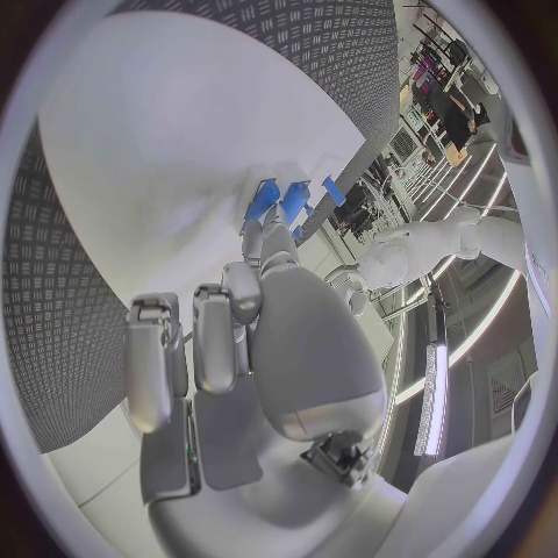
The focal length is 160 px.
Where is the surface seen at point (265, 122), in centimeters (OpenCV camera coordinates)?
(-0.5, -7.9, 8.0)

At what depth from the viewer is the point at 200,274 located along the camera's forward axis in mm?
170

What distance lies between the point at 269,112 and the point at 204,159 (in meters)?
0.046

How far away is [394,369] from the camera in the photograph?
1595mm

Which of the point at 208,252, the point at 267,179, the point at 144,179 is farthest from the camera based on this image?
the point at 208,252

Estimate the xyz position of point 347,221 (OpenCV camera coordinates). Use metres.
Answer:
(0.905, -0.561, 1.755)

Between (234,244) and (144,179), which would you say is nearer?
(144,179)

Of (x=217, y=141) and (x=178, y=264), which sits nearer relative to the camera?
(x=217, y=141)

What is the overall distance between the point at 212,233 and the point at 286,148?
0.087m

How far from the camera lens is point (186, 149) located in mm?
60

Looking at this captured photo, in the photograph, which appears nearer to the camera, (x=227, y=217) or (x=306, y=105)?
(x=306, y=105)

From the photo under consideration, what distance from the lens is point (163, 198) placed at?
0.226ft

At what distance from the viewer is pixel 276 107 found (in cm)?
7.5

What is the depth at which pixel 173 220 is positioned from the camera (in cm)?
8.6

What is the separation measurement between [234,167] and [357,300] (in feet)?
1.053

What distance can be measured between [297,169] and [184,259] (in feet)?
0.421

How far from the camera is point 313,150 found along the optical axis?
5.68 inches

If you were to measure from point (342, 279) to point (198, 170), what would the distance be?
0.331 metres

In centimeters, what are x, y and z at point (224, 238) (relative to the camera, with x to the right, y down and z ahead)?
(-5.0, -3.3, 15.5)

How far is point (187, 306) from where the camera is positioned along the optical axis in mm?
205

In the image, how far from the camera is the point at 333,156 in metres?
0.190

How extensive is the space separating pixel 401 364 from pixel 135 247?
2.500m

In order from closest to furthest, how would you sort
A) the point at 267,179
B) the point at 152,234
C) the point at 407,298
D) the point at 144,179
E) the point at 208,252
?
1. the point at 144,179
2. the point at 152,234
3. the point at 267,179
4. the point at 208,252
5. the point at 407,298
